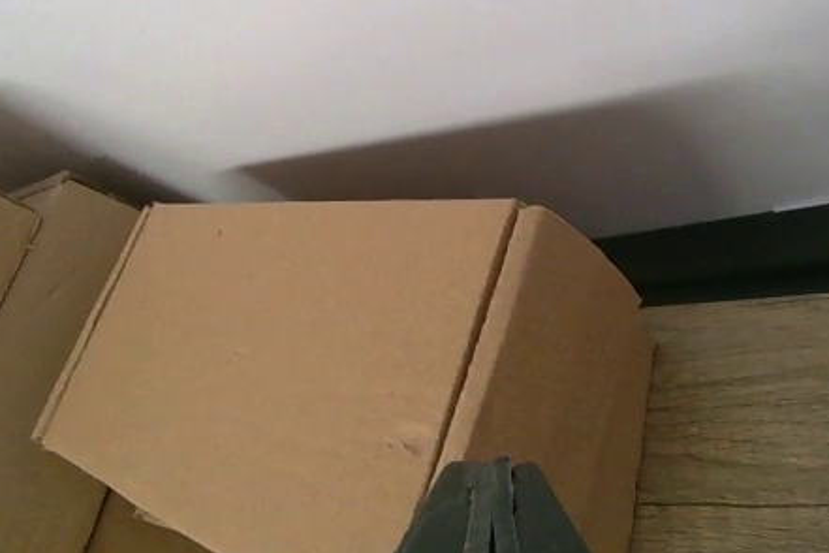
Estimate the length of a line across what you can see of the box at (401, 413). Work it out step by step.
True size ≈ 19.8 cm
Endpoints: (44, 413), (643, 413)
Size in pixels = 643 - 44 = 599 px
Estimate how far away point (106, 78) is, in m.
0.243
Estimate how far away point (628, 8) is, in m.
0.174
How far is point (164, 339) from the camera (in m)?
0.224
